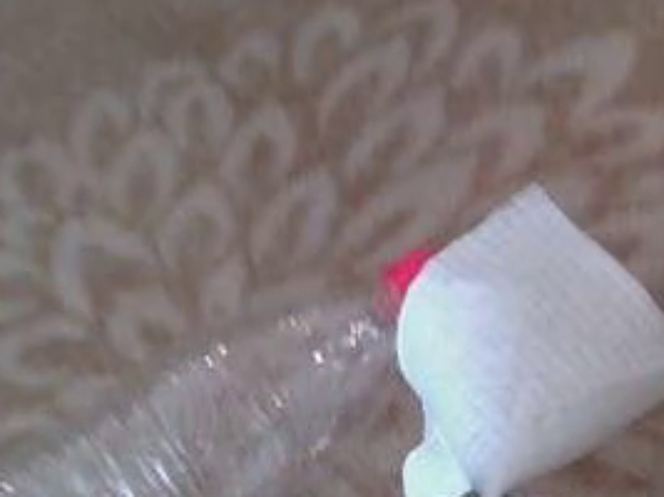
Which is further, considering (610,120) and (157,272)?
(157,272)

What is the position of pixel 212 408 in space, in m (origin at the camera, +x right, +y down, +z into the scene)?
(-0.041, 0.056, 0.340)

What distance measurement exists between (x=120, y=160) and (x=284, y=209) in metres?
0.110

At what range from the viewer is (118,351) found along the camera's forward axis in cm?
40.7

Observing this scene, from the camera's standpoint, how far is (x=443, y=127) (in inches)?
16.45

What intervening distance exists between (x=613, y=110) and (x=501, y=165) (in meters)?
0.051

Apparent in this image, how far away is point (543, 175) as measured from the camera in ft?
1.244

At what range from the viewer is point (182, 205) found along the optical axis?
17.77 inches

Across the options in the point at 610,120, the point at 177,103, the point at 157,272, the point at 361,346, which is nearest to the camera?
the point at 361,346

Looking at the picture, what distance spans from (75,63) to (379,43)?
0.191 m

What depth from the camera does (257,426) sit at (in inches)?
13.39

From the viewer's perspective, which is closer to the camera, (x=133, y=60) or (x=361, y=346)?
(x=361, y=346)

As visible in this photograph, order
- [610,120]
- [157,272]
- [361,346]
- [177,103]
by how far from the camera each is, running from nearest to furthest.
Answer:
[361,346]
[610,120]
[157,272]
[177,103]

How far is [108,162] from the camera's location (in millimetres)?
494

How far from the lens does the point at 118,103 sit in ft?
1.727

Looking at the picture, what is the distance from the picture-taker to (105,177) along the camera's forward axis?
19.19 inches

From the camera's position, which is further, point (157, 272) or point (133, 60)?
point (133, 60)

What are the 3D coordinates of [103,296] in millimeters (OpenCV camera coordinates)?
(-98, 21, 432)

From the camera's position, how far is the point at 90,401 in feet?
1.296

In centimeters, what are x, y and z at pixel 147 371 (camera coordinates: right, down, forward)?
(-7.2, 4.9, 39.3)

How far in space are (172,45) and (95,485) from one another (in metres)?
0.270

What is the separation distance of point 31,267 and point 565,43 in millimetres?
263

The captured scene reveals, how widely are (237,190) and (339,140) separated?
2.00 inches
